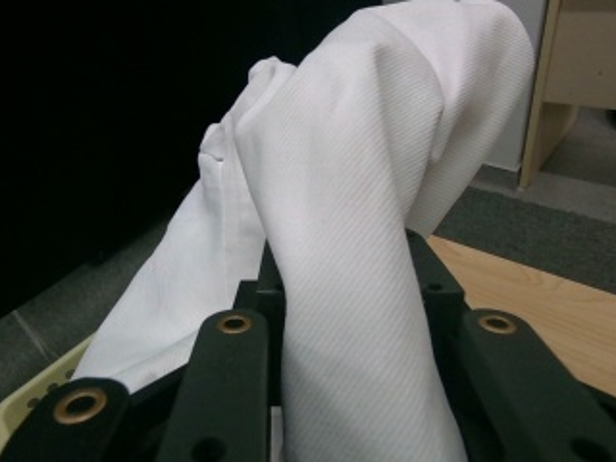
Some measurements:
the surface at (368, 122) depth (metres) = 0.085
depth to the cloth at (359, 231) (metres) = 0.078
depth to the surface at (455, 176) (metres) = 0.129
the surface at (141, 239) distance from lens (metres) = 1.636
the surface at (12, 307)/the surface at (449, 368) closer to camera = surface at (449, 368)
